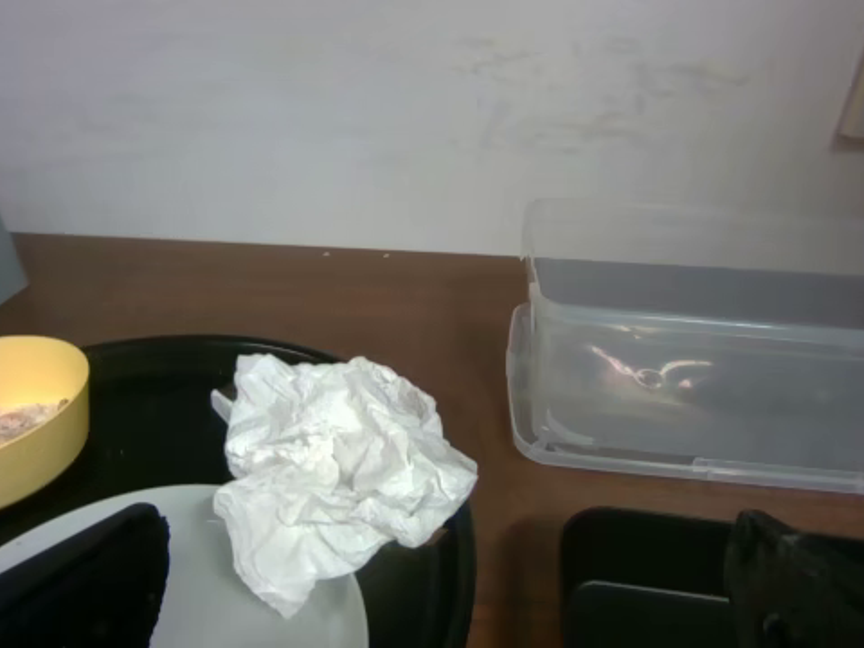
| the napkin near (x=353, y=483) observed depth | 27.1 cm |
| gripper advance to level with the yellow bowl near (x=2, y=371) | 24.0 cm |
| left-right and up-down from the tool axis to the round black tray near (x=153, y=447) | left by 17.4 cm and down by 14.1 cm |
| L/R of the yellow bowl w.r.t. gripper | left |
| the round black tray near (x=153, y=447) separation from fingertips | 30.8 cm |
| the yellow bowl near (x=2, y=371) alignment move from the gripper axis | left by 27.5 cm and down by 10.6 cm |
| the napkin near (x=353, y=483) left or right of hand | left |
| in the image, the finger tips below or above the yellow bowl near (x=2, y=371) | below |
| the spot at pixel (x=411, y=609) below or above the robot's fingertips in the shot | below |
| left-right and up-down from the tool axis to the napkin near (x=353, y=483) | left by 4.2 cm and down by 11.0 cm |
